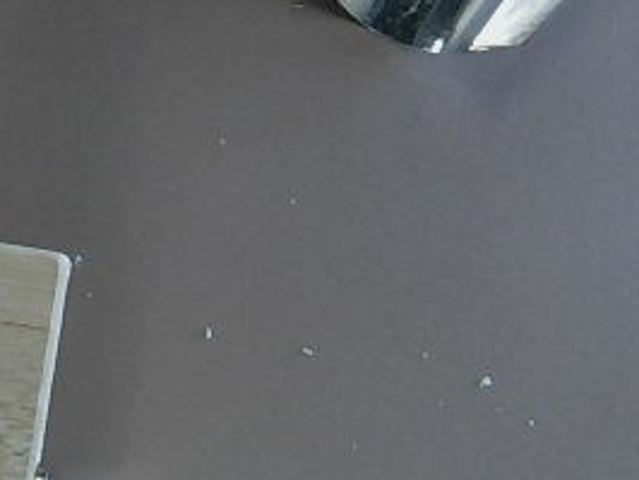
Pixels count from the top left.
Prompt: Estimate how far from the lens the spot at pixel (183,248) is. (in mm) A rough figure will do.
Response: About 320 mm

Prompt: the depth at the spot at pixel (445,447) (mm)? A rough figure will do.
Response: About 331 mm

Prompt: Does the gap between the lens and the spot at pixel (126,238) exceed 770 mm?
Response: No

Prompt: Depth of the spot at pixel (399,214) from the viewer (mm)? A rough figure will do.
Response: About 327 mm

Prompt: Estimate the distance that separates the spot at pixel (445,447) and the spot at pixel (126,238). (in mm) A rough figure will do.
Response: About 111 mm

